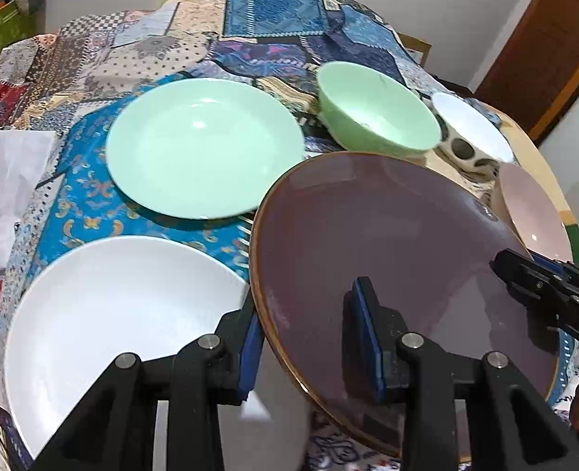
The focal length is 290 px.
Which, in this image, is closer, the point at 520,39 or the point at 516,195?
the point at 516,195

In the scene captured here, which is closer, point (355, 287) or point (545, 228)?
point (355, 287)

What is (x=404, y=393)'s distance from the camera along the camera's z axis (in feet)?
0.220

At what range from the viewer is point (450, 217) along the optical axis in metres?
0.172

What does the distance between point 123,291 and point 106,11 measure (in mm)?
1600

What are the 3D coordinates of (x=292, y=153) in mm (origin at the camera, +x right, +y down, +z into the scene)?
(2, -75, 259)

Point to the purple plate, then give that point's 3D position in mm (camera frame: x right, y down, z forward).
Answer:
(387, 257), at (51, 12, 146)

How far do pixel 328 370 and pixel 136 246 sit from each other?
14.5 centimetres

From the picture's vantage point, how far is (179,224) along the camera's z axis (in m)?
0.209

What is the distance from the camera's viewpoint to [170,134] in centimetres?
25.1

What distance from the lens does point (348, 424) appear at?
0.085 m

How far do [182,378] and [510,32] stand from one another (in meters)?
2.630

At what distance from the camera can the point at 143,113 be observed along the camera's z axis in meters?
0.245

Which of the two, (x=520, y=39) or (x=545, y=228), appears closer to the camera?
(x=545, y=228)

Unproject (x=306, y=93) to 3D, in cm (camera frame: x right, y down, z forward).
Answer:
(1.8, -16.6, 31.0)

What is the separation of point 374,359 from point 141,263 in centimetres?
15.7

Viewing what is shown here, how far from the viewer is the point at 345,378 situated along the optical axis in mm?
101

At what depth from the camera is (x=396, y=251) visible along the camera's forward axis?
150mm
